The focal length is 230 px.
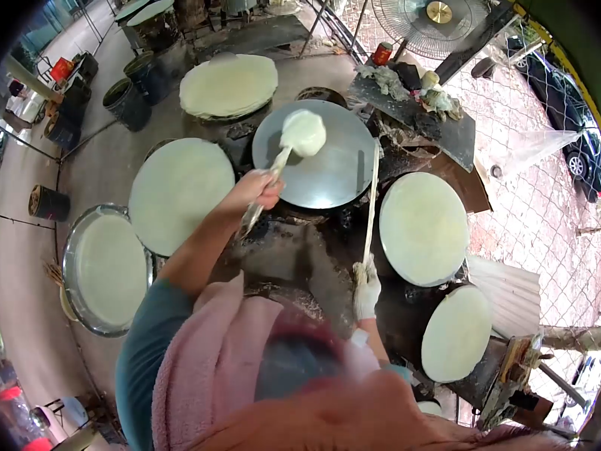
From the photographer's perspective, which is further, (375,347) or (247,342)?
(375,347)

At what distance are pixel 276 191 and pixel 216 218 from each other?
116 millimetres

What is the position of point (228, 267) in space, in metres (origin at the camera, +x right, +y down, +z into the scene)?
(-0.453, 0.258, 1.396)

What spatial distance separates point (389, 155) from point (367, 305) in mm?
685

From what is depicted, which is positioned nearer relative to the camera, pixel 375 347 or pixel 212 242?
pixel 212 242

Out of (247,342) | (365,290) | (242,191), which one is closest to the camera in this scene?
(247,342)

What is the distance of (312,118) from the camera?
486mm

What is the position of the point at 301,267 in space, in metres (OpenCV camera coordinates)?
(0.004, 0.253, 1.378)

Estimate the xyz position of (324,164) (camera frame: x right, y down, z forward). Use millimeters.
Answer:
(71, -183, 671)

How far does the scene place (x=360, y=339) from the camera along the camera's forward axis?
0.25m

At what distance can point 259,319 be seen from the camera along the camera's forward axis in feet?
1.00

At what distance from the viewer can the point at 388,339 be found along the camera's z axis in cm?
91.1

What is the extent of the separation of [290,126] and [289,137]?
3.0cm

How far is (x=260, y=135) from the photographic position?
2.194ft

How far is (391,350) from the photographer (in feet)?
2.93

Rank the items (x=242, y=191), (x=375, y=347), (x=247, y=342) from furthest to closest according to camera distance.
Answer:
(x=375, y=347) > (x=242, y=191) > (x=247, y=342)

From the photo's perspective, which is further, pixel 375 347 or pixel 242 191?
pixel 375 347

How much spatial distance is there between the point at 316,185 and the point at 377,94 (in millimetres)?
469

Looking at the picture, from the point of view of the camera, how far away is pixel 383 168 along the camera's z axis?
1.02m

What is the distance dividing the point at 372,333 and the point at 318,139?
1.547 feet

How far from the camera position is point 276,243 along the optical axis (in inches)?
54.54

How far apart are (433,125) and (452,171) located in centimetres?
86.1

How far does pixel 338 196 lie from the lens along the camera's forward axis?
0.67 m
